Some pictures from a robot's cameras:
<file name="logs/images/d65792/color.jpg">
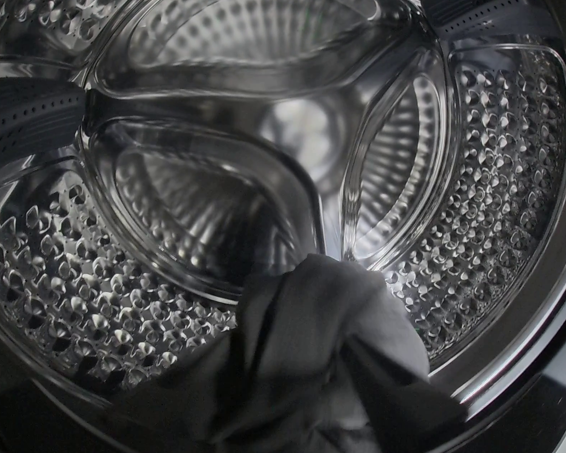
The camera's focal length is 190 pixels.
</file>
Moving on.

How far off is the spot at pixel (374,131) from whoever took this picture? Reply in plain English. About 0.187 meters.
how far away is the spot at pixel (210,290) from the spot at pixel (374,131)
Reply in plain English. Straight line: 0.298 meters.
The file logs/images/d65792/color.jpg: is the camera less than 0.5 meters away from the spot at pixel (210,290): Yes
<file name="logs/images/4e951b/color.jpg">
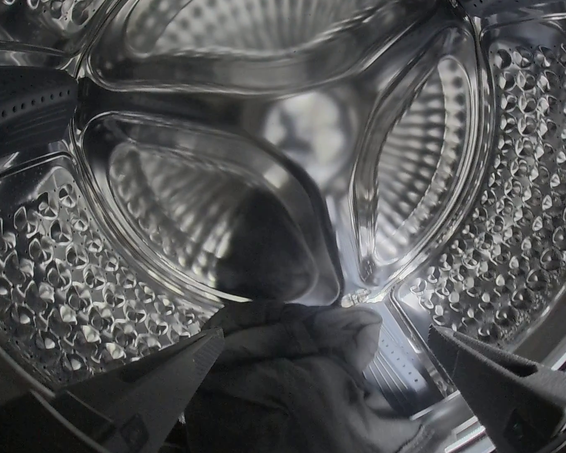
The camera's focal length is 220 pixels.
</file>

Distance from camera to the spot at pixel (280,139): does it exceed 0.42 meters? No
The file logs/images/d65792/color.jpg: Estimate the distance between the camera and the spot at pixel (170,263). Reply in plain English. It's 0.229 meters away.
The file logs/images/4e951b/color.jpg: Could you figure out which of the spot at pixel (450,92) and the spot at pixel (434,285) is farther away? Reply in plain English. That's the spot at pixel (434,285).
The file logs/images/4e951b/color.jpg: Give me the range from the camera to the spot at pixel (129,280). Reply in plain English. About 0.223 meters from the camera.
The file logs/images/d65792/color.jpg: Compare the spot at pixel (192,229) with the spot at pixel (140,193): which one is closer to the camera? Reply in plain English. The spot at pixel (140,193), by the look of it.
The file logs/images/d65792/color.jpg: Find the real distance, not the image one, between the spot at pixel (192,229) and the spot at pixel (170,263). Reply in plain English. approx 0.060 meters
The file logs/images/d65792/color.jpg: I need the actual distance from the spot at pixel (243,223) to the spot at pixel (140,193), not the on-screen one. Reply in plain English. I'd say 0.129 meters.
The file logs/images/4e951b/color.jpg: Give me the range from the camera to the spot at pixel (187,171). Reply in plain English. About 0.211 meters from the camera.
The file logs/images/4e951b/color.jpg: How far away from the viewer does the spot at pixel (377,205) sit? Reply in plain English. Around 0.234 meters.
